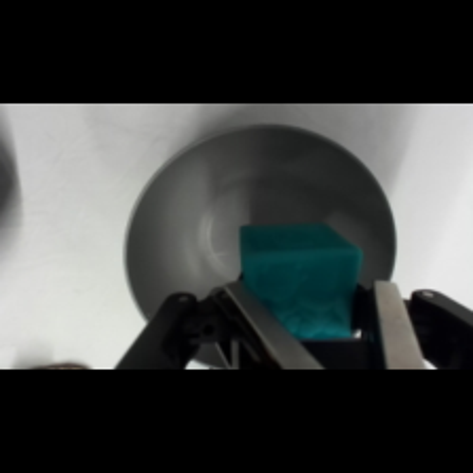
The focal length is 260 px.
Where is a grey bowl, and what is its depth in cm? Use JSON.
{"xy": [182, 233], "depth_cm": 21.1}
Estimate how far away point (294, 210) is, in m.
0.213
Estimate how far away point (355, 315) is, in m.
0.122
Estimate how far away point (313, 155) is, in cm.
16.5
